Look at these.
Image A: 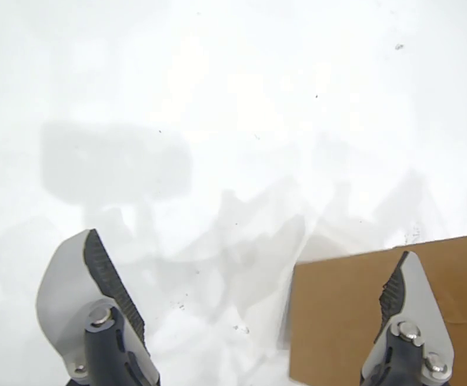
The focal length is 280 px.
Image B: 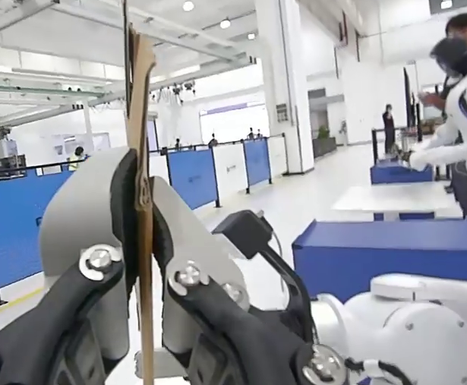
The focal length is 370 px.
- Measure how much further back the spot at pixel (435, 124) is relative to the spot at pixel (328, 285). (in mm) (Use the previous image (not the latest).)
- 100 mm.
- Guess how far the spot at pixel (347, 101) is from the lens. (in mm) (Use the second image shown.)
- 8791 mm.
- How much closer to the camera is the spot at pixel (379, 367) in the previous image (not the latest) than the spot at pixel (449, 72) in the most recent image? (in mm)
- 2215 mm.
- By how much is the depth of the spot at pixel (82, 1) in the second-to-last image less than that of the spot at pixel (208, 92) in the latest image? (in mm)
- 7132 mm.
